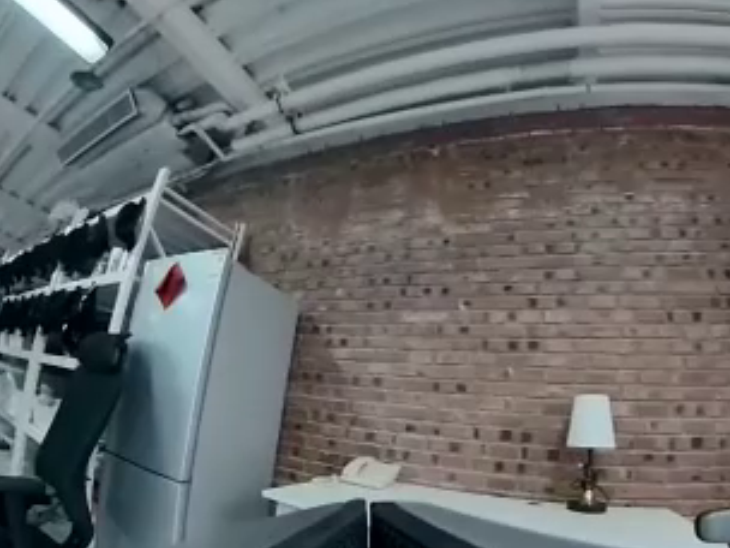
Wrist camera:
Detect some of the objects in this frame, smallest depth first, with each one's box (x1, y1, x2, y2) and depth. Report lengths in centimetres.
- white table lamp: [567, 394, 615, 512], 102.4 cm
- beige telephone: [339, 457, 401, 490], 129.1 cm

